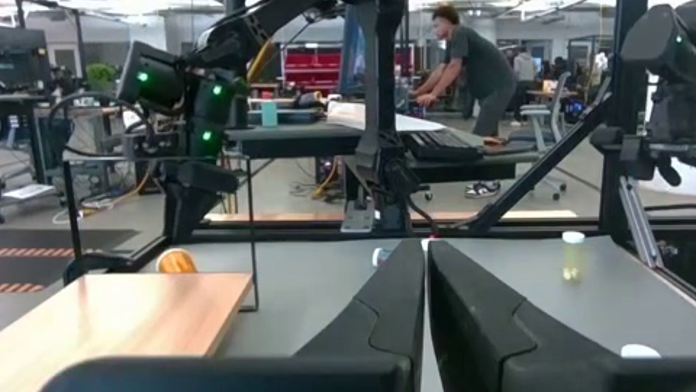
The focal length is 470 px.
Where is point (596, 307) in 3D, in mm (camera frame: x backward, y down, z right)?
(-579, 141, 316)

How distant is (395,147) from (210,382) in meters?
0.697

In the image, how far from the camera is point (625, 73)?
26.64 inches

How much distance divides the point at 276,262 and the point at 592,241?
1.723 ft

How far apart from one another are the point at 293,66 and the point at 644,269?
3165 millimetres

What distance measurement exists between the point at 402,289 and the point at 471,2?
430.1cm

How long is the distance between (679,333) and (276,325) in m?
0.474

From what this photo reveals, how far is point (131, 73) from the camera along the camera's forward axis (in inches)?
20.76

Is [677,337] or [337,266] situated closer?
[677,337]

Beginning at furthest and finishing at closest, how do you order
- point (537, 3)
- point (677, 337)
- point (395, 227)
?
1. point (537, 3)
2. point (395, 227)
3. point (677, 337)

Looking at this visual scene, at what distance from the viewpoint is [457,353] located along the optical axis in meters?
0.077

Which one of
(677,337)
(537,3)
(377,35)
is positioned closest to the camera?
(677,337)

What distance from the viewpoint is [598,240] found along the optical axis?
772mm

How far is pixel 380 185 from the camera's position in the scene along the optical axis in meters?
0.739

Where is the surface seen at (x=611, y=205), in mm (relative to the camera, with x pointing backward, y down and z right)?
(-758, 16, 443)

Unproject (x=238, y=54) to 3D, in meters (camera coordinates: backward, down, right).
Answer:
(-0.593, -0.178, -0.136)

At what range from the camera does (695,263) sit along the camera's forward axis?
2.625ft

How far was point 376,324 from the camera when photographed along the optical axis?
6.7cm

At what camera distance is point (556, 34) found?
3869 mm

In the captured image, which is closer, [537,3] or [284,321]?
[284,321]

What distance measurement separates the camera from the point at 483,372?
0.211ft

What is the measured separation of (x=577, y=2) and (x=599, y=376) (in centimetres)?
448.4

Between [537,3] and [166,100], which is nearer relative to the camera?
[166,100]
